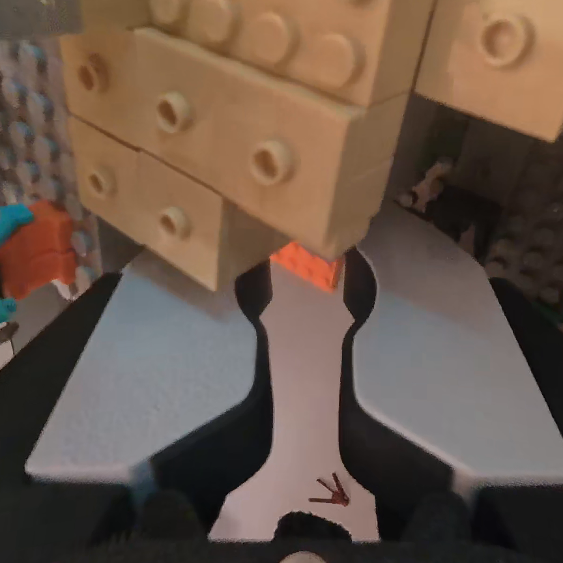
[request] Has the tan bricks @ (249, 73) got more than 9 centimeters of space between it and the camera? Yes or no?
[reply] No.
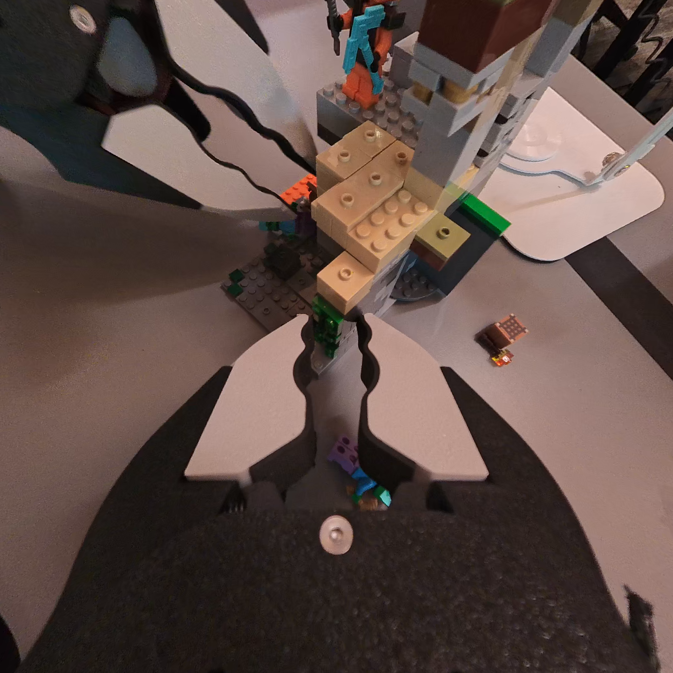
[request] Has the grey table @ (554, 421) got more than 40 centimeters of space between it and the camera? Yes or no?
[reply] No.
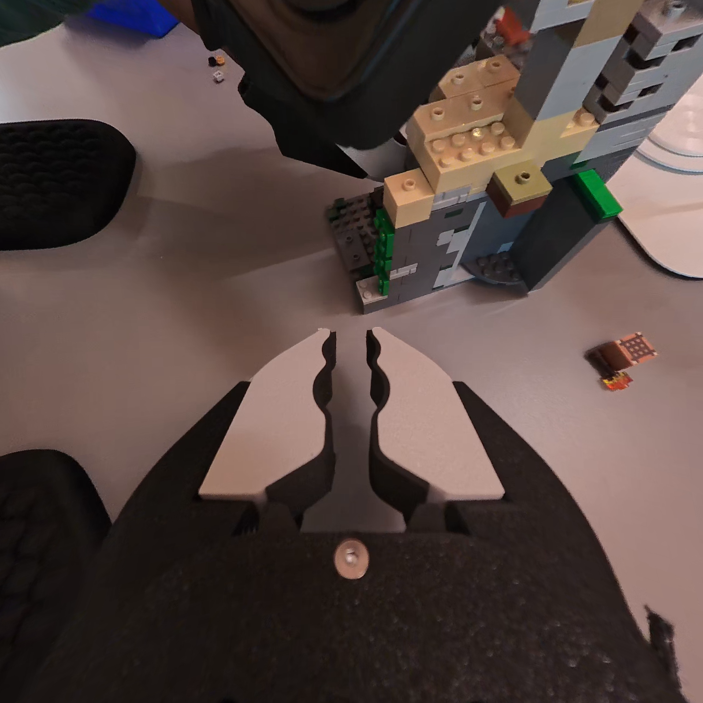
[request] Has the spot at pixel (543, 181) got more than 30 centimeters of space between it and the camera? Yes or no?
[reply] No.
